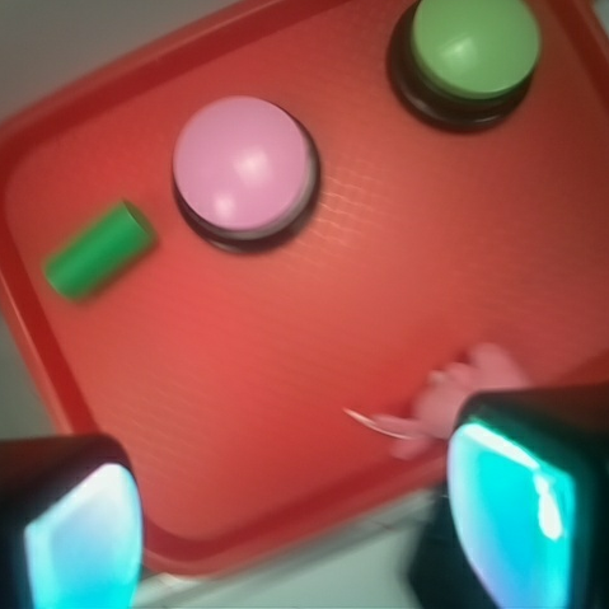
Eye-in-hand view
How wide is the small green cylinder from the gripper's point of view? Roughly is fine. 31 mm
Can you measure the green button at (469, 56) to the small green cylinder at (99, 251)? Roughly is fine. 230 mm
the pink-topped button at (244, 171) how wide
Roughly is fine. 75 mm
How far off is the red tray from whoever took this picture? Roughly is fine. 256 mm
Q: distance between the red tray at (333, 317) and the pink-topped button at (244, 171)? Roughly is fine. 99 mm
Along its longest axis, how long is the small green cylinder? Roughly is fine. 67 mm
